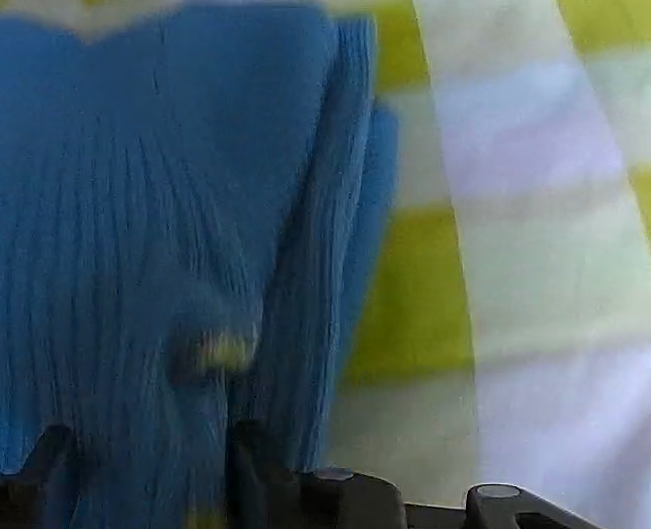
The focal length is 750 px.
Prompt: Work out which of point [623, 139] and point [70, 266] is closer to the camera.
Response: Point [70, 266] is in front.

Prompt: What's the range from the camera to point [394, 102]? Report lengths in cm.
Response: I'd say 27.2 cm.

Prompt: closest to cam between point [178, 320] and point [449, 383]?
Response: Point [178, 320], I think.

Prompt: What's the depth to point [397, 470]? Report lengths in cm.
Response: Around 19.3 cm.

Prompt: Distance from point [394, 102] to point [397, 470]? Report lengths in cm.
Response: The distance is about 13.7 cm.

Prompt: What's the as-the-crow-flies distance from point [70, 266] to point [449, 383]? Report lengths in cm.
Response: Close to 10.7 cm.

Prompt: From this vantage point, how far off is point [457, 257]? Report lengths in cm.
Response: 22.7 cm.

